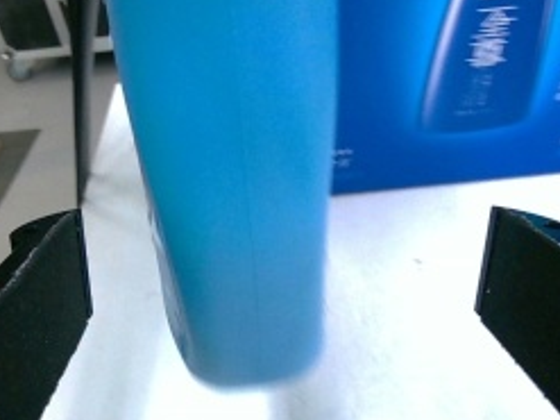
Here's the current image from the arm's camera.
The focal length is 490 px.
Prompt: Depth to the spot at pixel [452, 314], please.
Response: ~270 mm

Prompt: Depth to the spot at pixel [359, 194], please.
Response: ~345 mm

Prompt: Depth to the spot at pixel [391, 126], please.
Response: ~306 mm

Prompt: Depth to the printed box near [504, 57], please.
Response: ~281 mm

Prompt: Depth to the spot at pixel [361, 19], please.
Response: ~260 mm

